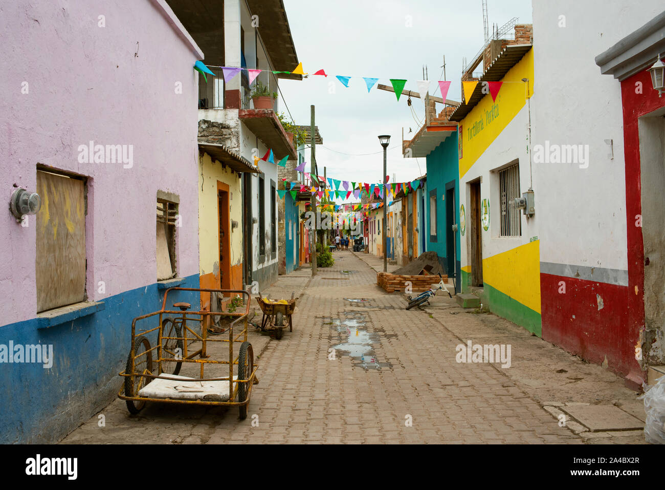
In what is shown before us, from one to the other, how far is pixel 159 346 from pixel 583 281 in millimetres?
4984

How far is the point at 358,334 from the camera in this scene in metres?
8.77

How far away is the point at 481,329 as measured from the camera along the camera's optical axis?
872 cm

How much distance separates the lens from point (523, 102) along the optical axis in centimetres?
822

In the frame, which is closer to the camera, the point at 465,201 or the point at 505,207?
the point at 505,207

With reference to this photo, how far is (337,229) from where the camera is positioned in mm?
71062

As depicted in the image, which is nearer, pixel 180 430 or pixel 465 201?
pixel 180 430

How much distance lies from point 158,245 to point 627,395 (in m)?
5.83

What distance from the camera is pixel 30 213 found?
3508mm

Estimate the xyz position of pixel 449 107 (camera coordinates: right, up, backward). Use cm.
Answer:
(339, 399, -1480)

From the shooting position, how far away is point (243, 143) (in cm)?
1209

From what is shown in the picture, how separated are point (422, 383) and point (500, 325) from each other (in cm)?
379

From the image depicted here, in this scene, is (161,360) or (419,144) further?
(419,144)

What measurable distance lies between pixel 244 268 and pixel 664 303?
9715 millimetres

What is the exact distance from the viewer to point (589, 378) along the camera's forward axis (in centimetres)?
559

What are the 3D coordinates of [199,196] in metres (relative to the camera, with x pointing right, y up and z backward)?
(-2.31, 0.84, -8.87)

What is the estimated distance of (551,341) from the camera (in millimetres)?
7352

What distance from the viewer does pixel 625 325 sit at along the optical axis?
209 inches

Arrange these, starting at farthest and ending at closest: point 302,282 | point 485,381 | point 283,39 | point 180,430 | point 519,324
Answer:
point 302,282
point 283,39
point 519,324
point 485,381
point 180,430

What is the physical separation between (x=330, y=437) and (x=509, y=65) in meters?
7.03

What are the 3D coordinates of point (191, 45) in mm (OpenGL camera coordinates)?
(-2159, 3048, -7812)

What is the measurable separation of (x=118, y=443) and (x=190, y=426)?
2.04 feet

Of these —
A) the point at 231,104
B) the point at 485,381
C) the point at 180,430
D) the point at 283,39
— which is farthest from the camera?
the point at 283,39
